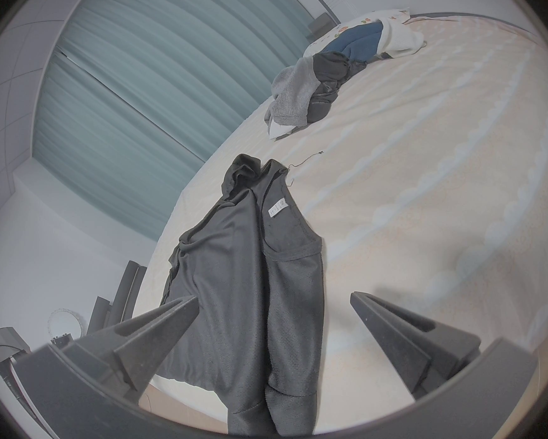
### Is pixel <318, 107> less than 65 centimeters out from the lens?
Yes.

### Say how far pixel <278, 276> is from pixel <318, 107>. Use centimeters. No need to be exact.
Straight line: 33 centimeters.

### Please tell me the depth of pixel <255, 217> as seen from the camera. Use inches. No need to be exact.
About 10 inches from the camera.

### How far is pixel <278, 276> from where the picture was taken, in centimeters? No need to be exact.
18 centimeters.

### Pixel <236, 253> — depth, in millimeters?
248 millimeters, roughly.

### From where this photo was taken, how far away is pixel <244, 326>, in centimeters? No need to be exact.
Somewhere near 16 centimeters.

